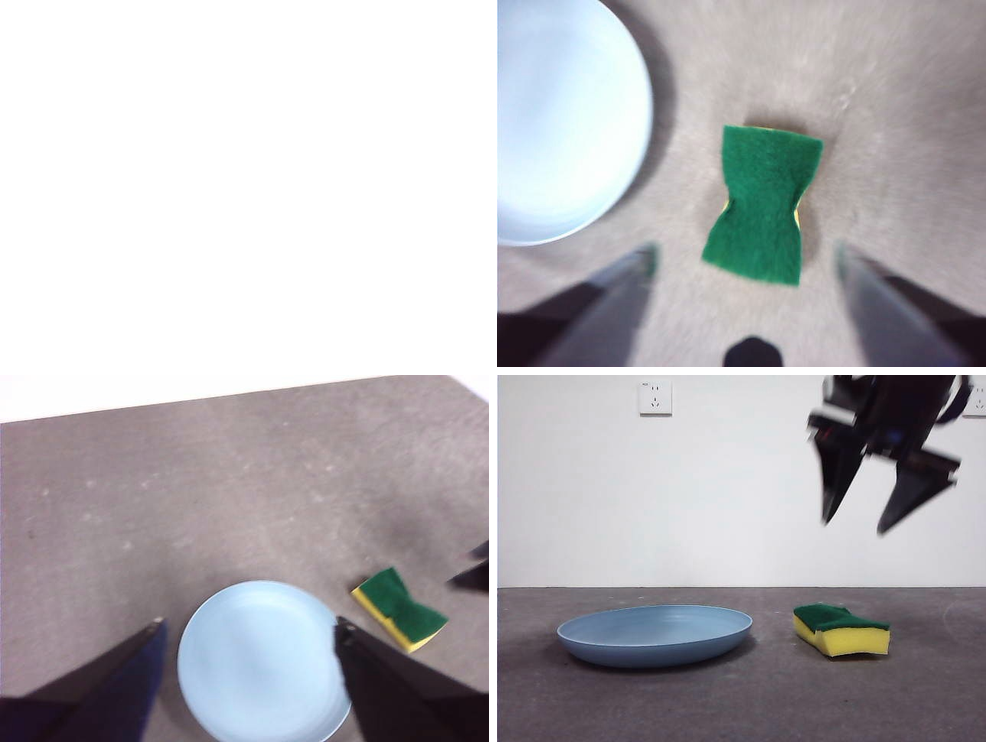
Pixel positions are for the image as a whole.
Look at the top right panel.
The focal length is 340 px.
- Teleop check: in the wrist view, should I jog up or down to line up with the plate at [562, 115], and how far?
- up by 0.8 inches
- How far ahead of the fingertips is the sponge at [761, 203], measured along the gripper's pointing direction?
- around 3.5 inches
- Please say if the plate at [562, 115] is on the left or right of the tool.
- left
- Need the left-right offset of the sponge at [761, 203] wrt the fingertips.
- right by 0.4 inches
